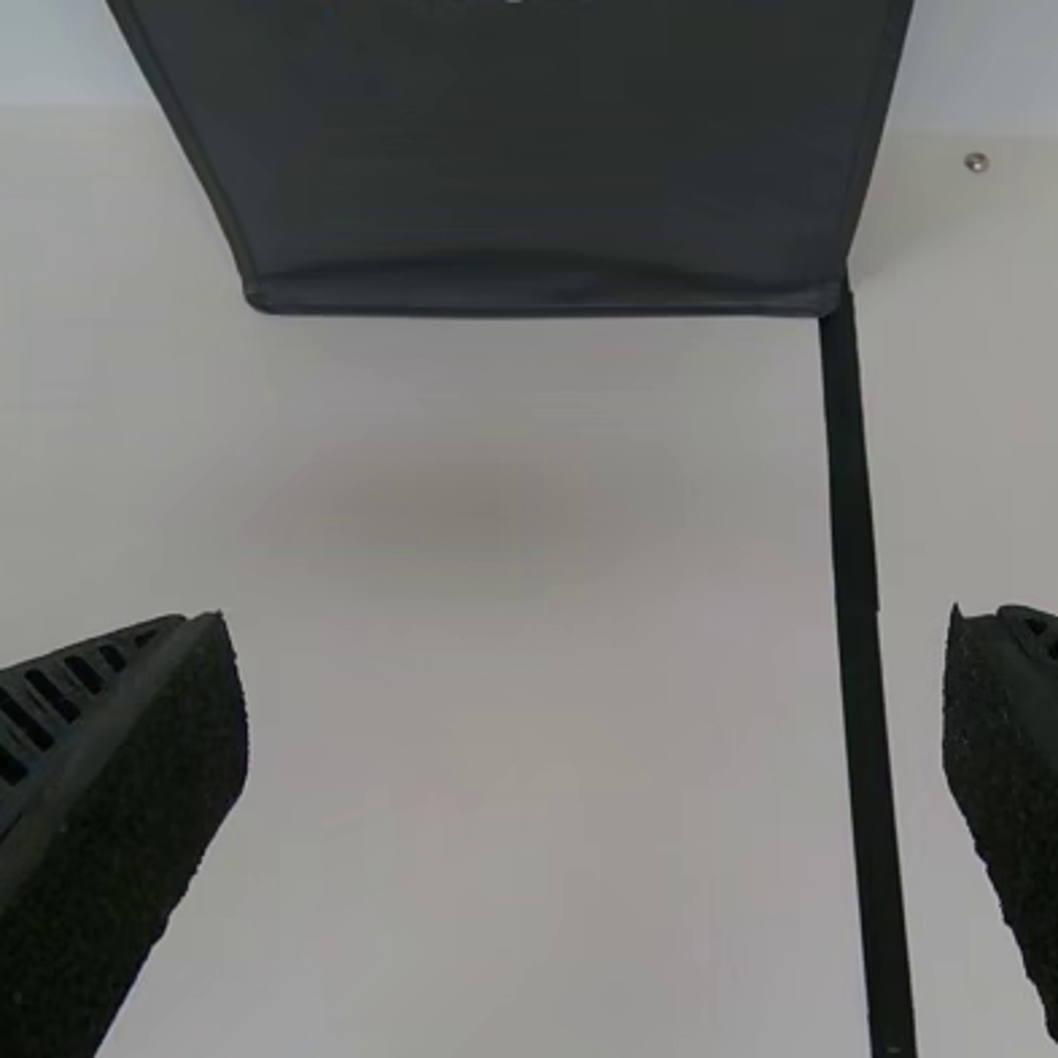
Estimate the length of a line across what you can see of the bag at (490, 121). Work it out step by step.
True size ≈ 29.0 cm
Opposite edges: (170, 121), (881, 121)
Size in pixels = 881 - 170 = 711 px
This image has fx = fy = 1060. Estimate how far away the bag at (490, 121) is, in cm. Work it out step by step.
Distance from the camera = focal length · true size / size in pixels = 1060 · 29.0 / 711 = 43.2 cm
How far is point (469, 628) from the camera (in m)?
0.459
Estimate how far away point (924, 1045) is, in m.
0.396
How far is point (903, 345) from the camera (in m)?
0.533
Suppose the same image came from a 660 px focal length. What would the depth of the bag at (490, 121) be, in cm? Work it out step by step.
Distance from the camera = focal length · true size / size in pixels = 660 · 29.0 / 711 = 26.9 cm
